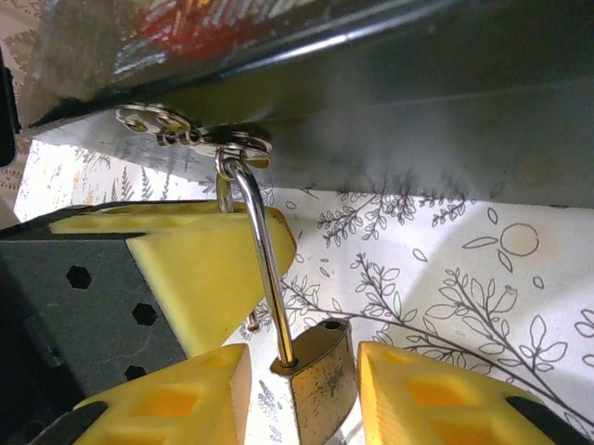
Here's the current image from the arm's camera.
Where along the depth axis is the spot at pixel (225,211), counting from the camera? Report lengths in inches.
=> roughly 4.4 in
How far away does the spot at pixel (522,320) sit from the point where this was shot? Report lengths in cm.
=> roughly 9.2 cm
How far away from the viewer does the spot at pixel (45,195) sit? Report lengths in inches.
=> roughly 17.2 in
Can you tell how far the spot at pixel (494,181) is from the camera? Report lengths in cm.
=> roughly 8.4 cm
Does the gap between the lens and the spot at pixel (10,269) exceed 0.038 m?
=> yes
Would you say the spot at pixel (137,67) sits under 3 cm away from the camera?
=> no
